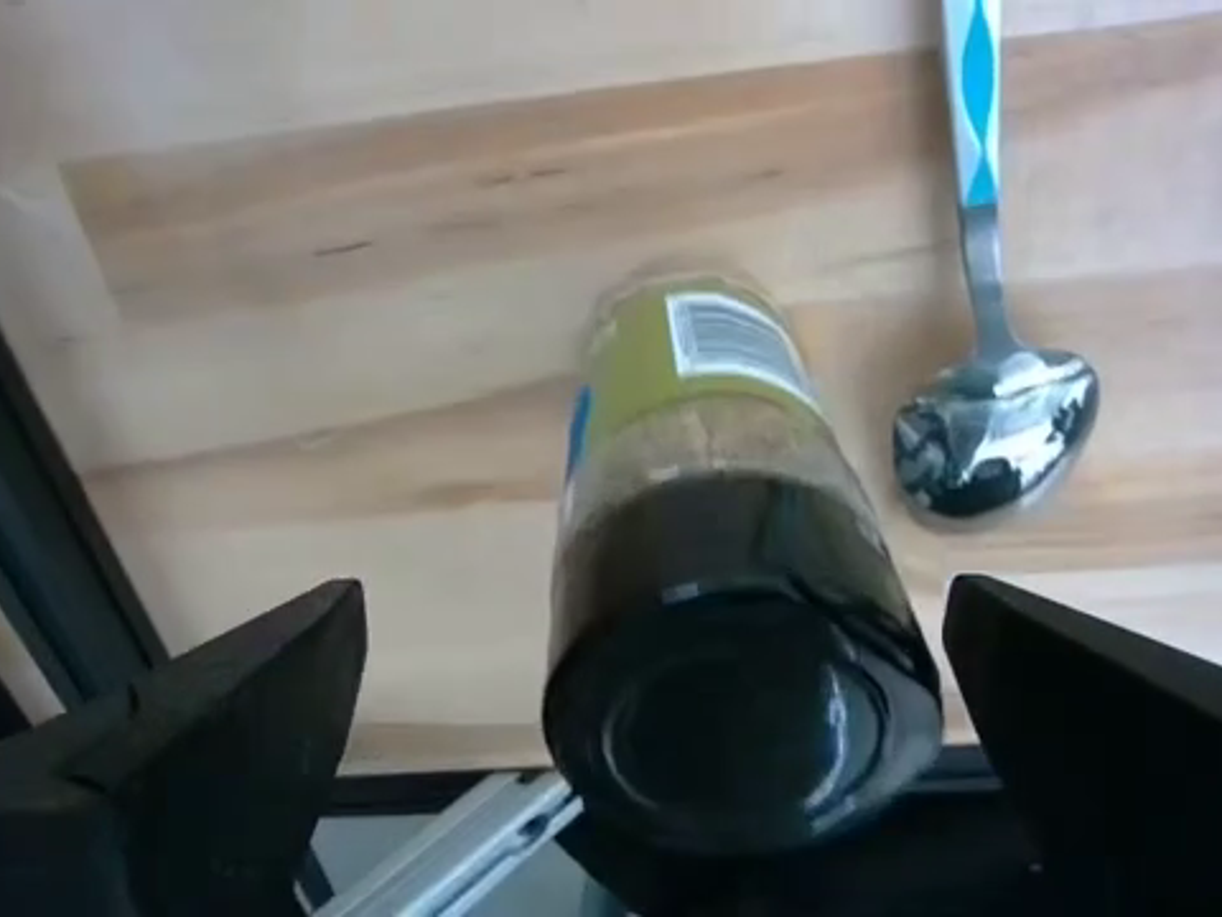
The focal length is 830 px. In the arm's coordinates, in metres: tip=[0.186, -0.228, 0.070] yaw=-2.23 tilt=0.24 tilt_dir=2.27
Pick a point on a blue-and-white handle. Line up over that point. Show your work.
Blue-and-white handle: at (976, 108)
Where the gripper would land: (659, 611)
Gap right in the image ≈ 0.057 m
Gap up in the image ≈ 0.048 m
Image right, in the arm's axes = (cos(yaw), sin(yaw)) = (cos(-2.23), sin(-2.23)) = (-0.612, -0.790)
Image up, in the arm's axes = (-sin(yaw), cos(yaw)) = (0.790, -0.612)
Move = gap right · image right + gap up · image up = 0.057 · (-0.612, -0.790) + 0.048 · (0.790, -0.612) = (0.003, -0.074) m
New position = tip + move = (0.186, -0.228) + (0.003, -0.074) = (0.189, -0.302) m
Length of the move = √(0.003² + (-0.074)²) = 0.074 m
Lined up before moving (within 0.02 m)? 0.074 ≥ 0.02, so no
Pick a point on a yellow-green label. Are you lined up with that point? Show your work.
Yellow-green label: at (637, 370)
Where the gripper would land: (659, 611)
Gap right in the image ≈ -0.004 m
Gap up in the image ≈ 0.016 m
Image right, in the arm's axes = (cos(yaw), sin(yaw)) = (cos(-2.23), sin(-2.23)) = (-0.612, -0.790)
Image up, in the arm's axes = (-sin(yaw), cos(yaw)) = (0.790, -0.612)
Move = gap right · image right + gap up · image up = -0.004 · (-0.612, -0.790) + 0.016 · (0.790, -0.612) = (0.015, -0.007) m
New position = tip + move = (0.186, -0.228) + (0.015, -0.007) = (0.201, -0.235) m
Length of the move = √(0.015² + (-0.007)²) = 0.017 m
Lined up (within 0.02 m)? 0.017 < 0.02, so yes
